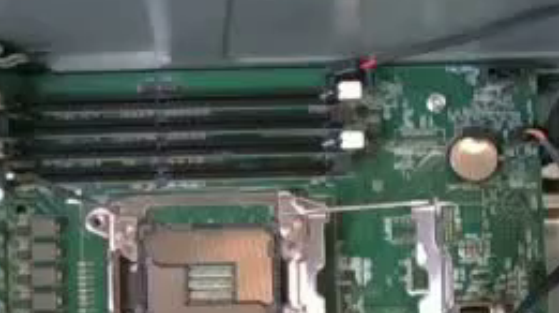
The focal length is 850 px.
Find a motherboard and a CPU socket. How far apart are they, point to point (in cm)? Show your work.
Motherboard: at (170, 307), depth ≈ 35.6 cm
CPU socket: at (213, 275), depth ≈ 35.7 cm
Difference across the image ≈ 2.3 cm
Depth difference = 35.7 − 35.6 = 0.1 cm
Total distance = √(difference across the image² + depth difference²) = √(2.3² + 0.1²) = 2.3 cm
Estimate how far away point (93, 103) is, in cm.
35.9
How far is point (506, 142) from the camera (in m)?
0.360
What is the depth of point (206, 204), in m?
0.359
